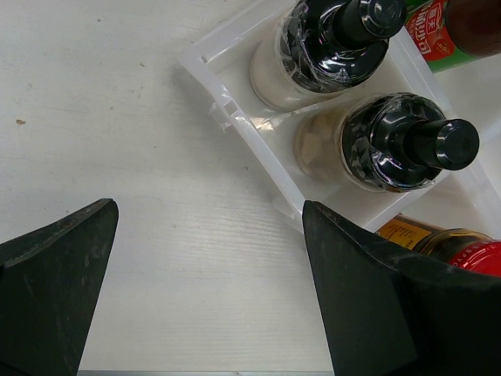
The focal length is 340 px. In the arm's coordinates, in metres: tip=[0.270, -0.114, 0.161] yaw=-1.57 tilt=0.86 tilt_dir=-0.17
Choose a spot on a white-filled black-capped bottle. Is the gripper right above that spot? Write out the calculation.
White-filled black-capped bottle: at (323, 44)
Going straight down, the gripper lands at: (182, 182)
Error right in the picture ≈ 0.063 m
Error up in the picture ≈ 0.081 m
Picture right, in the arm's axes = (cos(yaw), sin(yaw)) = (cos(-1.57), sin(-1.57)) = (0.001, -1.000)
Picture up, in the arm's axes = (-sin(yaw), cos(yaw)) = (1.000, 0.001)
Move = error right × picture right + error up × picture up = 0.063 × (0.001, -1.000) + 0.081 × (1.000, 0.001) = (0.081, -0.063) m
Goal = tip + move = (0.270, -0.114) + (0.081, -0.063) = (0.351, -0.177) m
Distance to move = √(0.081² + (-0.063)²) = 0.103 m
Lined up (within 0.02 m)? 0.103 ≥ 0.02, so no
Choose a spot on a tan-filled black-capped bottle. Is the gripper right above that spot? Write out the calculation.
Tan-filled black-capped bottle: at (397, 144)
Going straight down, the gripper lands at: (182, 182)
Error right in the picture ≈ 0.106 m
Error up in the picture ≈ 0.029 m
Picture right, in the arm's axes = (cos(yaw), sin(yaw)) = (cos(-1.57), sin(-1.57)) = (0.001, -1.000)
Picture up, in the arm's axes = (-sin(yaw), cos(yaw)) = (1.000, 0.001)
Move = error right × picture right + error up × picture up = 0.106 × (0.001, -1.000) + 0.029 × (1.000, 0.001) = (0.029, -0.106) m
Goal = tip + move = (0.270, -0.114) + (0.029, -0.106) = (0.299, -0.220) m
Distance to move = √(0.029² + (-0.106)²) = 0.110 m
Lined up (within 0.02 m)? 0.110 ≥ 0.02, so no
